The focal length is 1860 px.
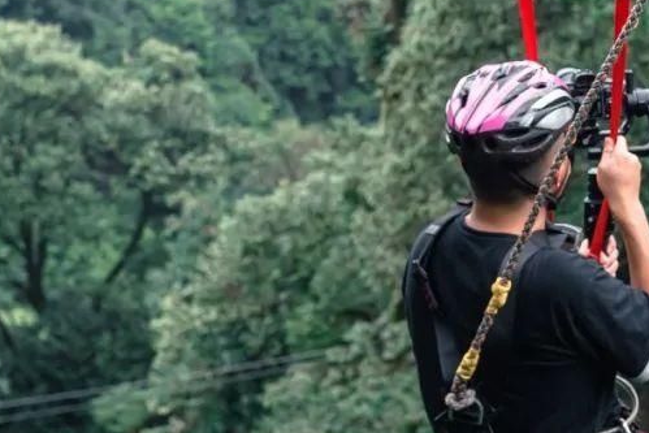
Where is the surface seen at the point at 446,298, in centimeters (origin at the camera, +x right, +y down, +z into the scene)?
(21, 14, 320)

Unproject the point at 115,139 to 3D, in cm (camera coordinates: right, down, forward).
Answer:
(-267, -98, 2402)

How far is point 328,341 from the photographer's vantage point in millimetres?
16725

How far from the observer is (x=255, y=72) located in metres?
30.4

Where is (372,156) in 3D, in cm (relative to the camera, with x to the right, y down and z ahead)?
(40, -50, 1555)

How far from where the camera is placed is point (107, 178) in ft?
80.6

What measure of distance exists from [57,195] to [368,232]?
10.5 metres

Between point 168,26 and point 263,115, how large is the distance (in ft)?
10.4

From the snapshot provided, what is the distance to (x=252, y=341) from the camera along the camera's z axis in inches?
689

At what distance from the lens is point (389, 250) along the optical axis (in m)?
13.8

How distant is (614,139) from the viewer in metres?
3.08

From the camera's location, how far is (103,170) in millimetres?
24737

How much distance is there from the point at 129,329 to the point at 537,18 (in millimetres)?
11933

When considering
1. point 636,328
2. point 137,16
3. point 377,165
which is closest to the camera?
point 636,328

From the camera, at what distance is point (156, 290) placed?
24.2 m

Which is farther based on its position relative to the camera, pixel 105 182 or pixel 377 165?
pixel 105 182

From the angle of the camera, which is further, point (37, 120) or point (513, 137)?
point (37, 120)

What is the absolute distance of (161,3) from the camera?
3161 centimetres

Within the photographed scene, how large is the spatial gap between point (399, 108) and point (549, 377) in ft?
35.1

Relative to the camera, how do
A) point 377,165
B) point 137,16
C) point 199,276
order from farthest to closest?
point 137,16 > point 199,276 > point 377,165

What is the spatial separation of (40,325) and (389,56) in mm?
10294

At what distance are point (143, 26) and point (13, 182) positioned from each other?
7.93 m

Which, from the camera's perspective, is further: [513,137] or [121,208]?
[121,208]
